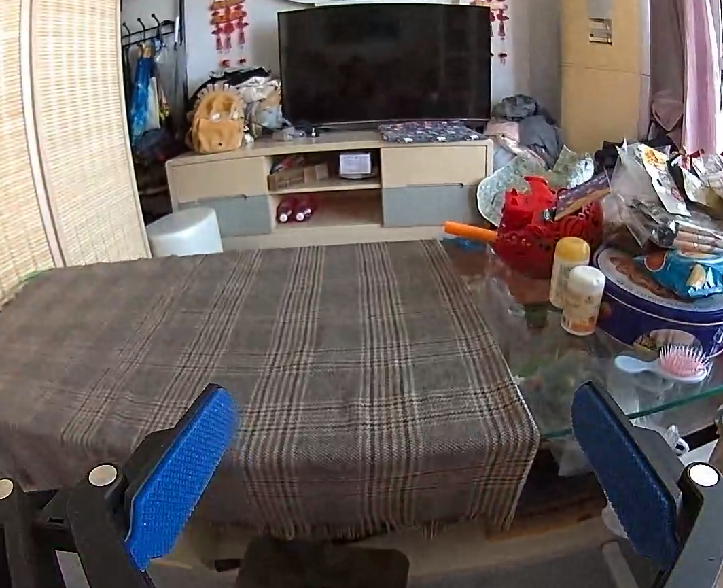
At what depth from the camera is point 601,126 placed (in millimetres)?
1627

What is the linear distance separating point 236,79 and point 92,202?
1.117 m

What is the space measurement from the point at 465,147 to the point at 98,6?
5.117ft

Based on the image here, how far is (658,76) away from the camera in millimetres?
1488

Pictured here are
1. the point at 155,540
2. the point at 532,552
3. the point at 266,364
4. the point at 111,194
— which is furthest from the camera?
the point at 111,194

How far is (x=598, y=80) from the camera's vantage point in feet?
5.089

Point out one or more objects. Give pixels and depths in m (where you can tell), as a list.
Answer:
- red basket [537,227]: 0.580 m
- dark trash bin [272,574]: 0.398 m
- plaid cloth [278,342]: 0.542 m
- pink hairbrush [673,366]: 0.395 m
- glass tabletop [647,391]
- blue tin [666,315]: 0.418 m

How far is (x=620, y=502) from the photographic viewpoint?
73mm

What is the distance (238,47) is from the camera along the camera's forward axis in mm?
1938

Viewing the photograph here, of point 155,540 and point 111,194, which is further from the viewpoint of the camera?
point 111,194

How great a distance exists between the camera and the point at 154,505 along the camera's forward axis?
2.89 inches

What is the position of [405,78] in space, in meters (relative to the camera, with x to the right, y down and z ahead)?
(0.203, -1.077, 1.890)

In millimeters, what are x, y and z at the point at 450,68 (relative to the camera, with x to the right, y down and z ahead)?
(435, -1137, 1862)

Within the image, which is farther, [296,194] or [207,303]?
[296,194]

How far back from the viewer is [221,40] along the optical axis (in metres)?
1.911

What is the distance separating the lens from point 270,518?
420mm

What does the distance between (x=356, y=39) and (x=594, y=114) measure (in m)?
1.232

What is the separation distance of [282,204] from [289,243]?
0.195 meters
